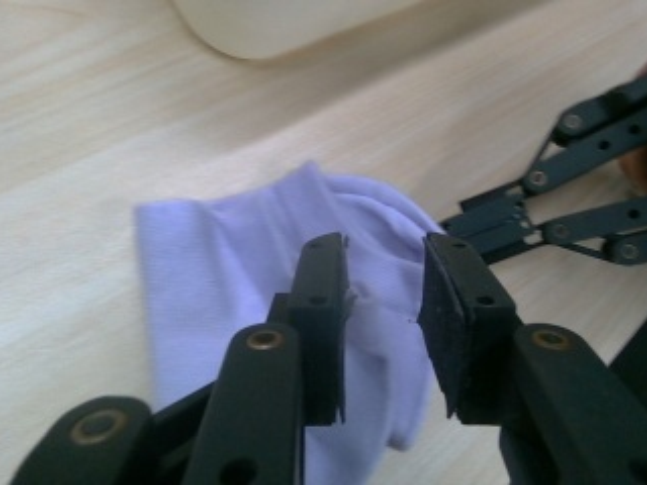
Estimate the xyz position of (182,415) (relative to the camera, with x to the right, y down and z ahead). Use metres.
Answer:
(-0.021, 0.026, 0.067)

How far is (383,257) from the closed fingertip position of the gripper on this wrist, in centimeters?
4.1

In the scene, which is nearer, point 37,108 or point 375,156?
point 37,108

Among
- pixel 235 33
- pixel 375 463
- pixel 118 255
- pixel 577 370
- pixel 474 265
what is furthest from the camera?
pixel 235 33

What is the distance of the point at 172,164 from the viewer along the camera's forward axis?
157mm

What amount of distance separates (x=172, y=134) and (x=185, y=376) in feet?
0.277

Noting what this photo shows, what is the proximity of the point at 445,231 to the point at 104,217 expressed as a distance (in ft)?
0.387

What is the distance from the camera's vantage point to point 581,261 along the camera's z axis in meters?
0.213

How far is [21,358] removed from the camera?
0.132 metres

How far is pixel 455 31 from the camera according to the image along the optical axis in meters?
0.216

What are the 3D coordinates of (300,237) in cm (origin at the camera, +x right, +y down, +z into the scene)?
(-0.8, -0.2, 15.2)

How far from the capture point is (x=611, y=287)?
0.216 metres

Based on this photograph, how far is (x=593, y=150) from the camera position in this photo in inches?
5.60

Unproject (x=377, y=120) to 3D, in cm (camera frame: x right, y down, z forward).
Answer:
(2.3, -5.3, 19.0)

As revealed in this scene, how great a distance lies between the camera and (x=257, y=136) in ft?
0.558

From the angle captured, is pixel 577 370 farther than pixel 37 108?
No

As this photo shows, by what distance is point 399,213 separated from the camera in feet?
0.528

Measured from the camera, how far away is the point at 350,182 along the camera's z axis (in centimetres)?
16.5

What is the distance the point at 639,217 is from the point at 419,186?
83 millimetres

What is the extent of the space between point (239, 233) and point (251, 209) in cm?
1.1

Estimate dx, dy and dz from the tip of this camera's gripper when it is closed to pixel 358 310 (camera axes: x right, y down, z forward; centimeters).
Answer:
(-0.3, 1.4, 2.4)

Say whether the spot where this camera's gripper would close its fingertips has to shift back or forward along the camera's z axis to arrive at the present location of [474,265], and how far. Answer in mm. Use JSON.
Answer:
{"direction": "back", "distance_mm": 24}

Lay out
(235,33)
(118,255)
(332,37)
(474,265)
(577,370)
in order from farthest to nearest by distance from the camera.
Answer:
(332,37), (235,33), (118,255), (474,265), (577,370)

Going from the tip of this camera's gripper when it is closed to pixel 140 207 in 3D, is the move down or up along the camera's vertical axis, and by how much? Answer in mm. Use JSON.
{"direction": "up", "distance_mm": 19}

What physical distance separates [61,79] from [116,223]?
5.3 centimetres

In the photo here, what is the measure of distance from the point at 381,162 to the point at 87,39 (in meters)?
0.117

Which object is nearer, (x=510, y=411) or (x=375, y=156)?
(x=510, y=411)
